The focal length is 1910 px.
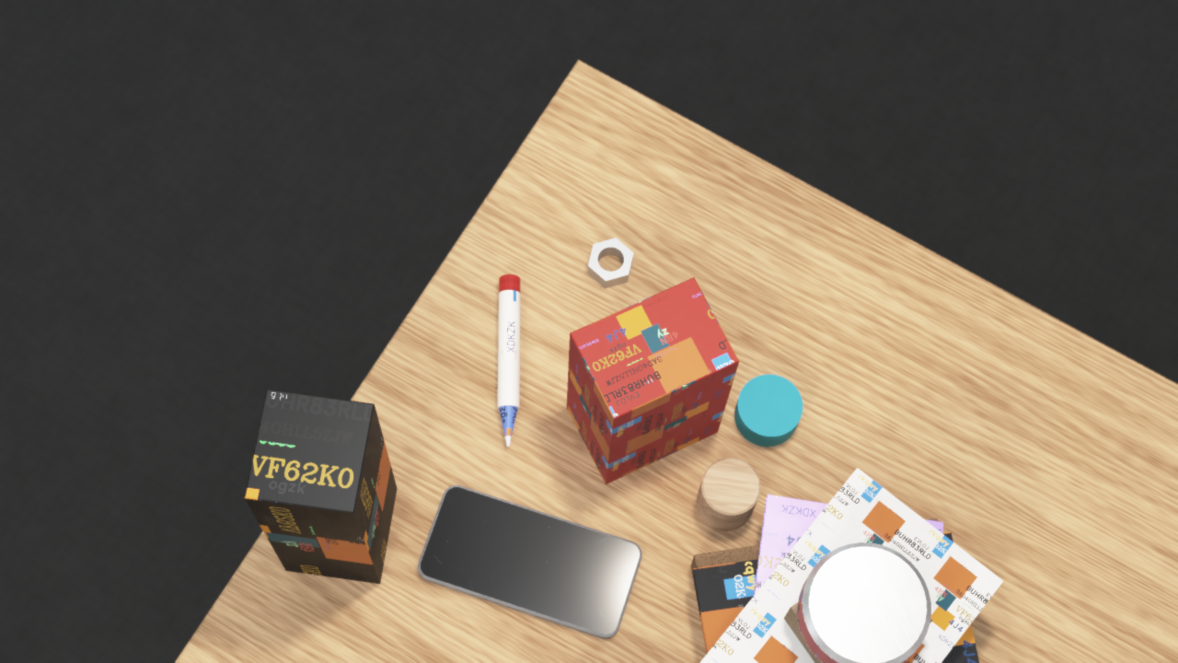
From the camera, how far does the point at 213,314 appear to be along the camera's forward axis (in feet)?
7.540

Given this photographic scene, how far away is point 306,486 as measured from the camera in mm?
1212

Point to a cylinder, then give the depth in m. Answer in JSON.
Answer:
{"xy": [728, 494], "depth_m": 1.383}

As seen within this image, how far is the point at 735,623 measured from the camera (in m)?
1.318

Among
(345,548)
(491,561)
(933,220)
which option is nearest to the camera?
(345,548)

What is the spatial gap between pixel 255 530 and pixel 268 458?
40.15 inches

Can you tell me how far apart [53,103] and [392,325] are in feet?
1.711

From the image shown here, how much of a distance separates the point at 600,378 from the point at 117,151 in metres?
1.260

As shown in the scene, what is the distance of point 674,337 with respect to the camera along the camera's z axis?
4.254ft

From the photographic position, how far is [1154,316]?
232.7 centimetres

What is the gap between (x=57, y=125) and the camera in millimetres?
2377

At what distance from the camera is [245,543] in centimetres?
220.4

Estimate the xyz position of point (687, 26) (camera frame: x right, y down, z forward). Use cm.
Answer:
(12.7, -39.1, 244.6)

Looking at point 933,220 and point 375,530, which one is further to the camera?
point 933,220

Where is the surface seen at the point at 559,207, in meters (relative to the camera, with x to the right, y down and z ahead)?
(-0.024, -0.098, 1.511)

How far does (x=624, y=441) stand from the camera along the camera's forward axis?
52.91 inches

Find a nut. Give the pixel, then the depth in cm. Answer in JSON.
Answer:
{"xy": [614, 250], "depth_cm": 148.8}

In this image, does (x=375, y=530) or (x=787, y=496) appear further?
(x=787, y=496)

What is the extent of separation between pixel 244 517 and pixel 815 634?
1.115 metres
